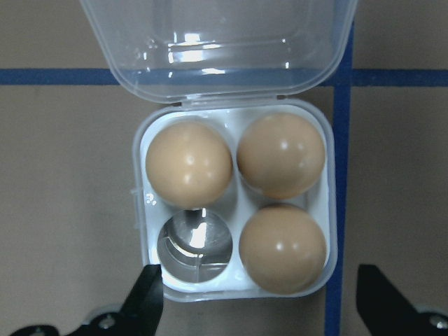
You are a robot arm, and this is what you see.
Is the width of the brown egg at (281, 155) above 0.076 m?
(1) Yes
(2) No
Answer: 2
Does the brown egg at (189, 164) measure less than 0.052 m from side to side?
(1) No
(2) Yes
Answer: 2
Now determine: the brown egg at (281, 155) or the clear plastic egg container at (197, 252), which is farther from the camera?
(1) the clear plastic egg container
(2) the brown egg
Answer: 1
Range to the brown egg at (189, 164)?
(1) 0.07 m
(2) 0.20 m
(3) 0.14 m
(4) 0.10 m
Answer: 3
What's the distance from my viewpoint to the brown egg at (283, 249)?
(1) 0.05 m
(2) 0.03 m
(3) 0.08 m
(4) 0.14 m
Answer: 4
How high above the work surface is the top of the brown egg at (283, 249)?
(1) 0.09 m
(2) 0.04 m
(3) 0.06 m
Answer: 3
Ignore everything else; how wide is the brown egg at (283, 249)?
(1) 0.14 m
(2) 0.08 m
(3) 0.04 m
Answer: 3
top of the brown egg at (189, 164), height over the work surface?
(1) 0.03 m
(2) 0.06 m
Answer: 2
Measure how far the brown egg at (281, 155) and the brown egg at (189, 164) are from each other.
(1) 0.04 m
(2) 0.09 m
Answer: 1
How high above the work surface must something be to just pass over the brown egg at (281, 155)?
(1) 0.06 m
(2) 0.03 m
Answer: 1
